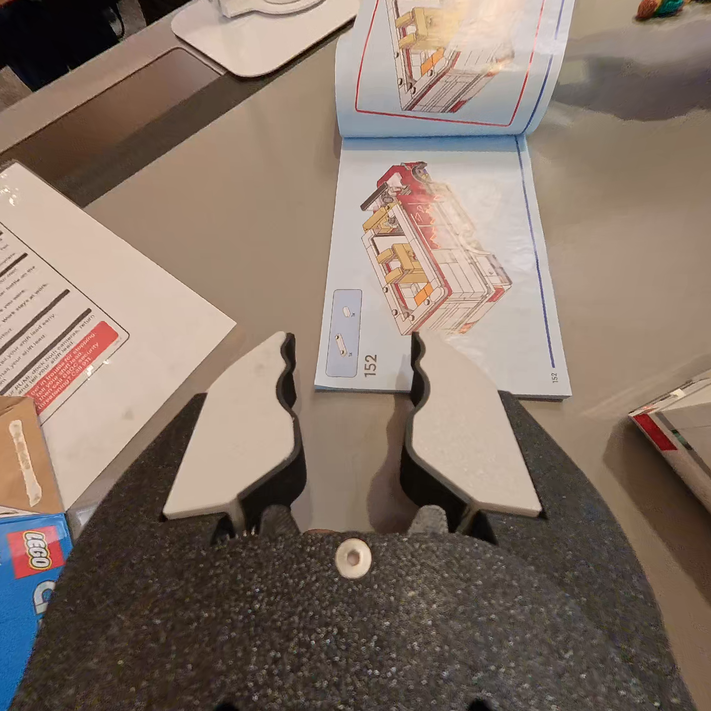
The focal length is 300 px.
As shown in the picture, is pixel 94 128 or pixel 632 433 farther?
pixel 94 128

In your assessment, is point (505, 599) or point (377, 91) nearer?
point (505, 599)

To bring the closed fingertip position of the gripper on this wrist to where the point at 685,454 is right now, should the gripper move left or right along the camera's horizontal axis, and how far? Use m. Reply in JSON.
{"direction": "right", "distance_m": 0.130}

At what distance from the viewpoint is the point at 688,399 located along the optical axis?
11.5 cm

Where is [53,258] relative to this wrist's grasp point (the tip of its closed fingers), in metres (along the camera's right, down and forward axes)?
(-0.221, -0.061, 0.074)

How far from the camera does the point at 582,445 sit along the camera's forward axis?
14.0 cm

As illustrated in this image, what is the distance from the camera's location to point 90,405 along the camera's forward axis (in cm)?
17.5

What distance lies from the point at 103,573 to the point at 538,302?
0.19 metres

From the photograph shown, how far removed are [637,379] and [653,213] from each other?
0.11 m

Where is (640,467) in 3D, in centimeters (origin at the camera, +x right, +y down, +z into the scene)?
(12.9, 5.1, 13.5)

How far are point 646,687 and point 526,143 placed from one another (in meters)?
0.26

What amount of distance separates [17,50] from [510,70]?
1676 millimetres

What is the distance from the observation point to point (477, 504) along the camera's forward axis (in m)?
0.06

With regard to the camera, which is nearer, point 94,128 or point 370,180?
point 370,180

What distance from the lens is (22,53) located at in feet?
3.27

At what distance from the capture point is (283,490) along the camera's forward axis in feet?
0.23

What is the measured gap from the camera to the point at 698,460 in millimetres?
113

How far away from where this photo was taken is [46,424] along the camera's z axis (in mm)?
173

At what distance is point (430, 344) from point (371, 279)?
0.08 metres

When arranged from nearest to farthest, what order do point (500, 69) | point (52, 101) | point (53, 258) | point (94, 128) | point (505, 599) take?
point (505, 599), point (500, 69), point (53, 258), point (94, 128), point (52, 101)

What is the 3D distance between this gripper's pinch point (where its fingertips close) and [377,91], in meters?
0.16

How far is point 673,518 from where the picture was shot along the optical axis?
12.7 cm

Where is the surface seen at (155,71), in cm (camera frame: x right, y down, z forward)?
(-19.4, -27.5, 28.9)

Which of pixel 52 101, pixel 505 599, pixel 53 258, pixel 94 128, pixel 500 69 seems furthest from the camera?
pixel 52 101

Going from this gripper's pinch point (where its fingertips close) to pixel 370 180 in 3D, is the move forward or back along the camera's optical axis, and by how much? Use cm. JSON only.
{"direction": "forward", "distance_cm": 6.2}

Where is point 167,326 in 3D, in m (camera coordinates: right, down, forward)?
(-0.118, -0.018, 0.188)

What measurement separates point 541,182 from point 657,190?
0.07 metres
